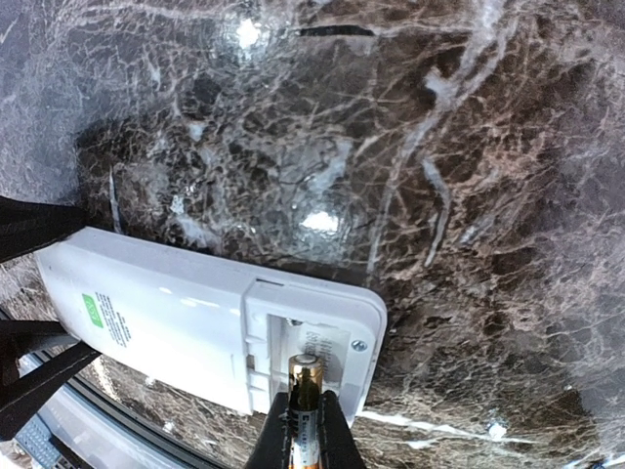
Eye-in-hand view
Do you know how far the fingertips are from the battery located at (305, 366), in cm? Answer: The separation between the fingertips and the battery located at (305, 366) measures 2.0 centimeters.
